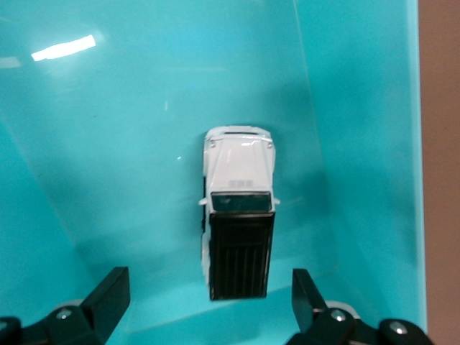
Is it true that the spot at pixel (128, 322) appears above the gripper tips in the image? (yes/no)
No.
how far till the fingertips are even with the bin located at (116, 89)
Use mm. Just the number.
46
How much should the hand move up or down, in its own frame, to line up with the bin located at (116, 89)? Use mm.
up by 115
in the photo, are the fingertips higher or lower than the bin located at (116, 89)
Lower.
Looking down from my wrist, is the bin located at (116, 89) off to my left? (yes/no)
Yes.
